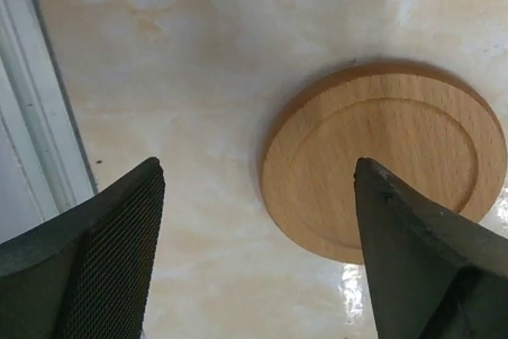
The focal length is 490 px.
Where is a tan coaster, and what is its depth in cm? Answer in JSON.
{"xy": [391, 113], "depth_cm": 16.6}
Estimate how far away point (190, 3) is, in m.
0.156
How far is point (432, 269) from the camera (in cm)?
8.5
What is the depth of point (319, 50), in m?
0.162
